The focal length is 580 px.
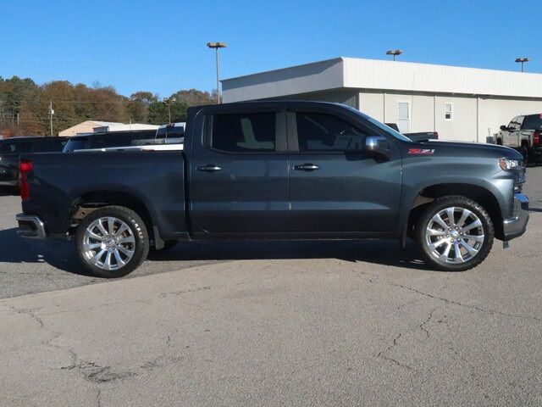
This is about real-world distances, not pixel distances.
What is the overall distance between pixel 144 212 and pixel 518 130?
20.5m

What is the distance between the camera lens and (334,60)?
27312 millimetres

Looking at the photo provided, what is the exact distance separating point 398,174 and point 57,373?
13.1ft

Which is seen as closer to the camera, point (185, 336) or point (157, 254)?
point (185, 336)

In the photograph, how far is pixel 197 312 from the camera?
535cm

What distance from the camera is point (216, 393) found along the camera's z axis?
3.69 m

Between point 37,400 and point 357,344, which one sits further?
point 357,344

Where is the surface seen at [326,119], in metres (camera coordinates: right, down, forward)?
(0.63, -0.95, 6.56)

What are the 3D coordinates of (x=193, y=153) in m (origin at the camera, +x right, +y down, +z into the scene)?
(-0.88, -0.57, 6.56)

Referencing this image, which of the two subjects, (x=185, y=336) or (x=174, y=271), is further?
(x=174, y=271)

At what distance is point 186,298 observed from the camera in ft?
19.0

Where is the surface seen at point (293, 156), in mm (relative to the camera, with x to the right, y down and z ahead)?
(251, -525, 6457)

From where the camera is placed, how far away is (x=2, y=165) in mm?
17344

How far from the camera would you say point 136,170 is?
21.5ft

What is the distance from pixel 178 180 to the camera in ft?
21.4

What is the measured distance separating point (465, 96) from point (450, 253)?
2794 cm

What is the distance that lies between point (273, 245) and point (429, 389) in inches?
194

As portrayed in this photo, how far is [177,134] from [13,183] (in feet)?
22.3

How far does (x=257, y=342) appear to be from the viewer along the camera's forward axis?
14.9ft

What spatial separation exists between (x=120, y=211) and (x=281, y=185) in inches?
74.7

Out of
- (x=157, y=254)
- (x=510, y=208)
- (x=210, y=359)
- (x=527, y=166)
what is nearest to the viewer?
(x=210, y=359)

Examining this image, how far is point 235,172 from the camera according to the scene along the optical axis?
6.46m

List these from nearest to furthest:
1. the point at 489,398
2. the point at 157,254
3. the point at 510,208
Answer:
the point at 489,398, the point at 510,208, the point at 157,254
